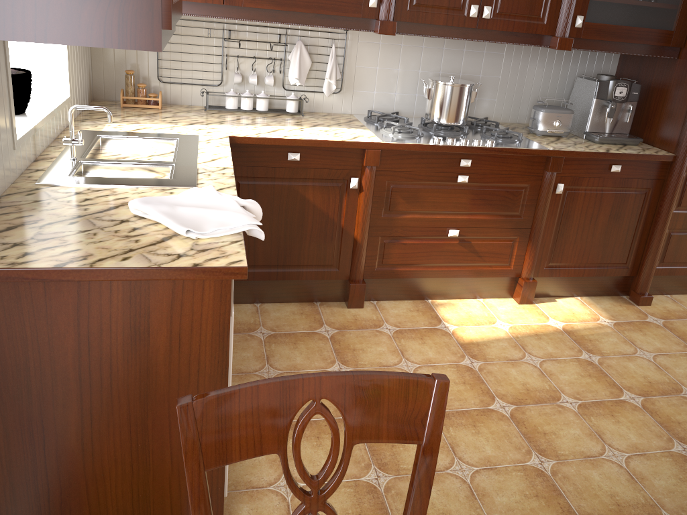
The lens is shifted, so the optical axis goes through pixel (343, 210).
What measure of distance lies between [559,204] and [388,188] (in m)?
0.89

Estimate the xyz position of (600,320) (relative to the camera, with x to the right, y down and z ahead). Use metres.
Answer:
(1.28, 0.55, 2.95)

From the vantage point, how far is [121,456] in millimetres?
1411

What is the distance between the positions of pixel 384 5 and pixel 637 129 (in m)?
1.63

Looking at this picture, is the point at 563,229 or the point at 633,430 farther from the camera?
the point at 563,229

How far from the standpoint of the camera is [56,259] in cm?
125

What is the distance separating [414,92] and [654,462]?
1994 mm

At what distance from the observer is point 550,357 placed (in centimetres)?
259

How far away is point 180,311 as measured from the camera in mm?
1310

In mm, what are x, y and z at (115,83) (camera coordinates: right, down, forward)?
(-1087, -605, 2831)

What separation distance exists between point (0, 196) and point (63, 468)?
0.71 m

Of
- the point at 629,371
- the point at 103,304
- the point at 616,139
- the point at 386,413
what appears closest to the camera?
the point at 386,413

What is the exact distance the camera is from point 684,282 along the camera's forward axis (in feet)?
10.8

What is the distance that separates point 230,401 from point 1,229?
946 millimetres

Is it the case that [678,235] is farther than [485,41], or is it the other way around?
[678,235]

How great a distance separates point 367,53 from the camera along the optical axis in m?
3.04

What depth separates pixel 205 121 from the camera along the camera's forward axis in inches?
103

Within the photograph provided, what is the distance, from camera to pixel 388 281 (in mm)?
2889

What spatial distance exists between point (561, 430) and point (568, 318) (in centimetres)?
91

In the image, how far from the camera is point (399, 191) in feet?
8.88

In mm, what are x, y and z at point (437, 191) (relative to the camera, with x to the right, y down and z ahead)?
(437, -86, 2747)

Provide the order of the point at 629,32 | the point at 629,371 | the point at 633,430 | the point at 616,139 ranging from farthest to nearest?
1. the point at 616,139
2. the point at 629,32
3. the point at 629,371
4. the point at 633,430

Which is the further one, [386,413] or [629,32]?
[629,32]
